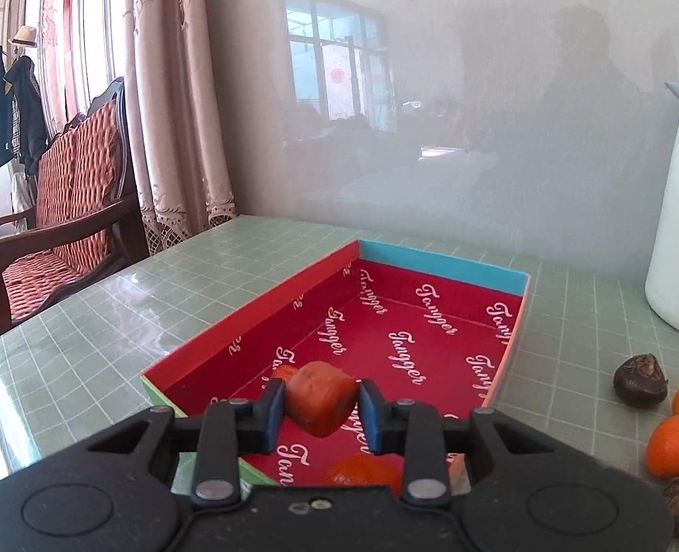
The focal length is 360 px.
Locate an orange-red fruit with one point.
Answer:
(363, 471)

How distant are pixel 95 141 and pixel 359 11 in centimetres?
77.3

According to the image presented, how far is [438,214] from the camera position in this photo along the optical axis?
0.50 m

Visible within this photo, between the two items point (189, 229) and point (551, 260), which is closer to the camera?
point (551, 260)

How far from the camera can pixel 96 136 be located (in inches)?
30.19

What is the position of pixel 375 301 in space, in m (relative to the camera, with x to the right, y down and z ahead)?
(0.034, 0.024, 0.342)

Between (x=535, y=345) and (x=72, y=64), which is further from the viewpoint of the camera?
(x=72, y=64)

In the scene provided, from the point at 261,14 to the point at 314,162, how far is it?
0.31 meters

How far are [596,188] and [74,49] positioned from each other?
7.060 ft

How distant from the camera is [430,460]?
64 mm

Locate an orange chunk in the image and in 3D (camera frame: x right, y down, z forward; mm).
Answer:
(321, 397), at (-6, 40, 115)

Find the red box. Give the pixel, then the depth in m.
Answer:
(427, 341), 0.280 m

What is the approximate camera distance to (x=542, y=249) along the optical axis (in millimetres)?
425

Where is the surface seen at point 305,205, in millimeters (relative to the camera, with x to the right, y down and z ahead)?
(-60, -126, 634)

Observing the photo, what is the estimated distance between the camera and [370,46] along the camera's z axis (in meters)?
0.45

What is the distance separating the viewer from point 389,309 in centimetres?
32.6

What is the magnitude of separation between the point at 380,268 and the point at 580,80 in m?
0.34

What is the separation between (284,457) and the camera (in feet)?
0.61

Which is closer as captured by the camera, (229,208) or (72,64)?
(229,208)

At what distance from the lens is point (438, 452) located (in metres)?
0.07
